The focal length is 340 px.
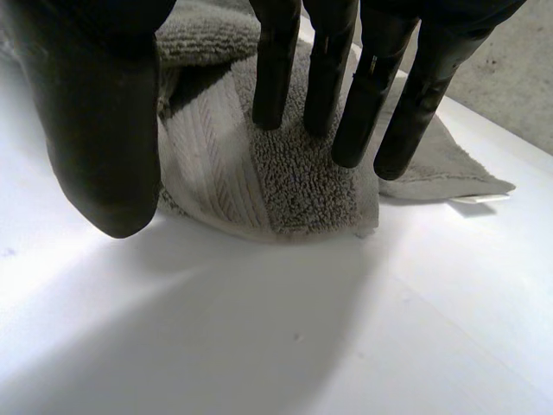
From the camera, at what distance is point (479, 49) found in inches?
21.84

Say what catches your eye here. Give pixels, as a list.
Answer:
- towel (302, 181)
- small white tag (474, 199)

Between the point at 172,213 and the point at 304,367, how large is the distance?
0.084m

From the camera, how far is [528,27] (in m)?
0.510

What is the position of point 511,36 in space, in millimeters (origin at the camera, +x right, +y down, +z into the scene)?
(371, -261, 525)

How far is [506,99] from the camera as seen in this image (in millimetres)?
553

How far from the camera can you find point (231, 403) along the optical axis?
10.8cm

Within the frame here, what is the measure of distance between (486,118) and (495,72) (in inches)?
2.93

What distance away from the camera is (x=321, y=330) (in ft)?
0.443

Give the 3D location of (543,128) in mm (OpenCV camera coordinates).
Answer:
(429, -121, 537)

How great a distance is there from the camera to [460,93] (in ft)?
1.936

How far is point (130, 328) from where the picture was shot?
11.5 cm

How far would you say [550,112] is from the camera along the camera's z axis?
525 mm

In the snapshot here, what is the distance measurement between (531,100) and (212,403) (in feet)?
2.122
